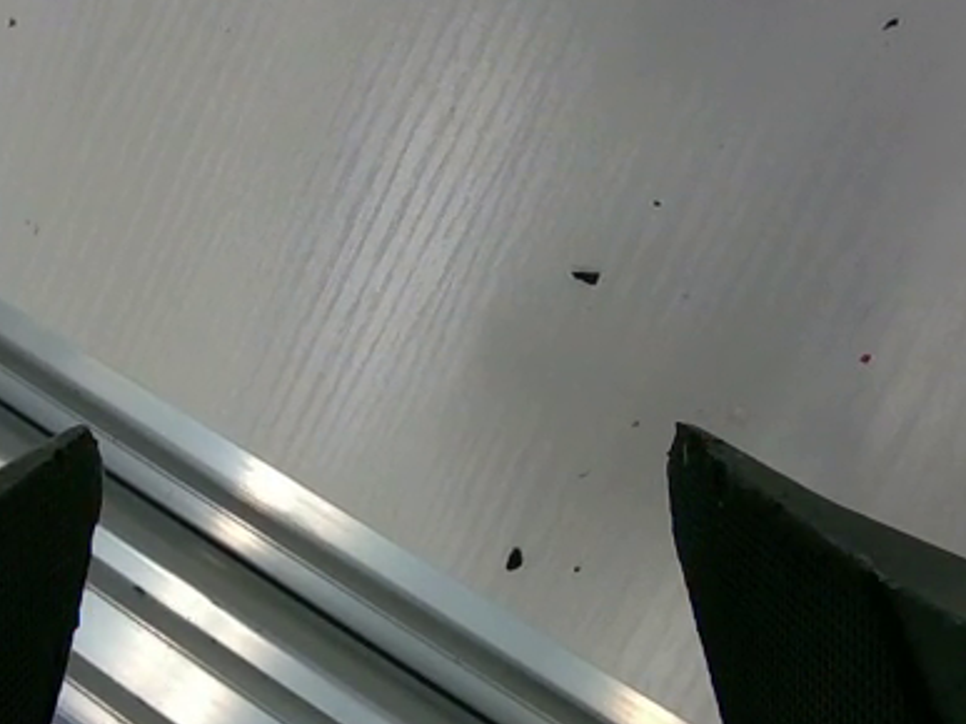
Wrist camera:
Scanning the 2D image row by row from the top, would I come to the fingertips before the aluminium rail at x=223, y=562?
yes

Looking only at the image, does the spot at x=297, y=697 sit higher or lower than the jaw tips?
lower

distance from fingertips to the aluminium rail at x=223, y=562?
12.6 cm

